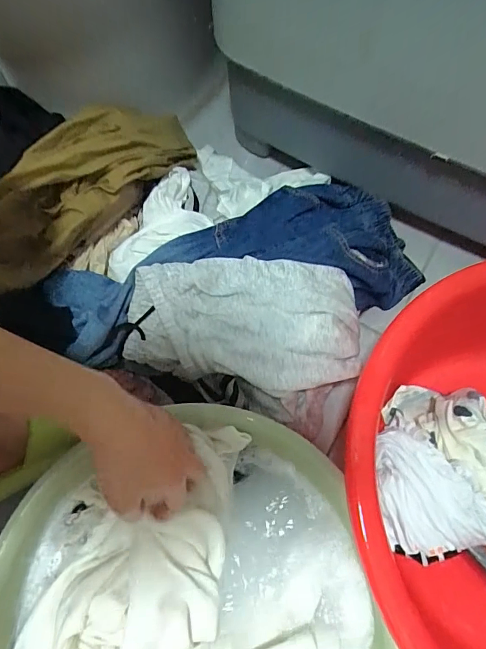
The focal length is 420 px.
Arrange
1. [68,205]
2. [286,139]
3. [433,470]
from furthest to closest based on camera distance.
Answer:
1. [286,139]
2. [68,205]
3. [433,470]

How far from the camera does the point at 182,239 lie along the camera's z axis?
542 millimetres

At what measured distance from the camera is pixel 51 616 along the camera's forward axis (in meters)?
0.409

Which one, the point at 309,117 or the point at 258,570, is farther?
the point at 309,117

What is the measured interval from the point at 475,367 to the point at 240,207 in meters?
0.400

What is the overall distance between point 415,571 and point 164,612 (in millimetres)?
320

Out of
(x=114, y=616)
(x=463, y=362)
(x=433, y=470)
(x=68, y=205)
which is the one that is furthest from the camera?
(x=463, y=362)

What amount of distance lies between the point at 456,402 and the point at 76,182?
1.738ft

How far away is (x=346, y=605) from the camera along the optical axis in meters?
0.405

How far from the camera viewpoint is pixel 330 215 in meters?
0.593

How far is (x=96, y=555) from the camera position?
0.430 meters

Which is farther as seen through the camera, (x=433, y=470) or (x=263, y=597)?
(x=433, y=470)

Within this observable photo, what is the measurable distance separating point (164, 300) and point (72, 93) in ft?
1.119

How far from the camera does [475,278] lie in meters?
0.478

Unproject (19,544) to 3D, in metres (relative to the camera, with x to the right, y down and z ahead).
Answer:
(-0.229, 0.225, 0.431)

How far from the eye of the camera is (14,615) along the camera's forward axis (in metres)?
0.407

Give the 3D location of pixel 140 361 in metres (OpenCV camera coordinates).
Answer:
(-0.131, 0.048, 0.539)

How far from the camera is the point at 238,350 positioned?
48.5cm

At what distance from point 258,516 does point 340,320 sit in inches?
9.33

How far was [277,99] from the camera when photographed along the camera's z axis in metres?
0.601

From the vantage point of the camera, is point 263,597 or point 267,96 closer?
point 263,597

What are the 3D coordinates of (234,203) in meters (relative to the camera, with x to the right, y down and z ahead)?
(-0.013, -0.175, 0.612)

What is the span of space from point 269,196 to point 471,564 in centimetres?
54.1
